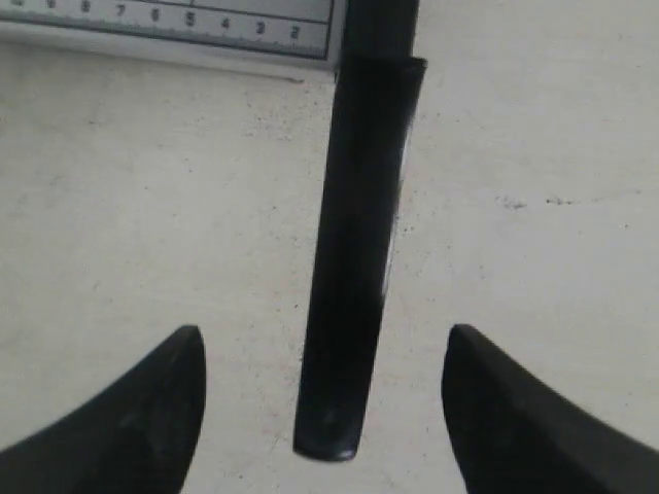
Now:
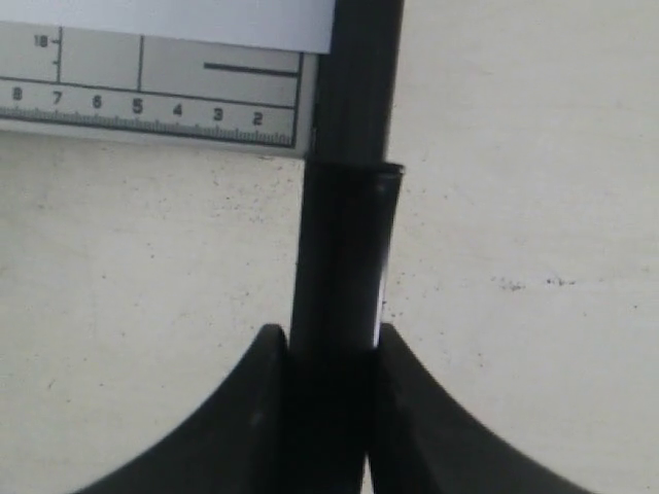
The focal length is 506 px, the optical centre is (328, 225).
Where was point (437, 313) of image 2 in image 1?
[445, 229]
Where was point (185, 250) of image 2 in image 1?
[220, 166]
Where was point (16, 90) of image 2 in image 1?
[85, 3]
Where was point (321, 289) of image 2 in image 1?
[352, 167]
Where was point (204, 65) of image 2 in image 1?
out of view
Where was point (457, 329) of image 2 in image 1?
[463, 244]
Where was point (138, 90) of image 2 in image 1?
[191, 4]
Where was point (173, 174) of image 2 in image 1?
[210, 95]
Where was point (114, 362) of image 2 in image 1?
[154, 266]
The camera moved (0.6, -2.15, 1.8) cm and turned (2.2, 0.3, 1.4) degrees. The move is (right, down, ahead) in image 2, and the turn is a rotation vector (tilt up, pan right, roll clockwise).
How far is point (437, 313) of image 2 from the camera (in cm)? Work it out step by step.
Same point in image 1: (445, 229)
Lens distortion: small
With the camera's turn undone = (445, 229) rotated by (-2.2, -0.3, -1.4) degrees = (443, 246)
Shift in y = 246 - 313 = -67 px
Pixels from centre = 246 - 225 = 21 px
Depth = (focal length * move down - pixels from centre * move ahead) / shift = (506 * (-2.15) - 21 * 1.8) / (-67) = (-1087.9 - 37.8) / (-67) = -1125.7 / (-67) = 16.8 cm
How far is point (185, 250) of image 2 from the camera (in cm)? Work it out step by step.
Same point in image 1: (220, 166)
Lens distortion: small
With the camera's turn undone = (220, 166) rotated by (-2.2, -0.3, -1.4) degrees = (216, 188)
Shift in y = 188 - 250 = -62 px
Pixels from centre = 188 - 225 = -37 px
Depth = (focal length * move down - pixels from centre * move ahead) / shift = (506 * (-2.15) - (-37) * 1.8) / (-62) = (-1087.9 - (-66.6)) / (-62) = -1021.3 / (-62) = 16.5 cm
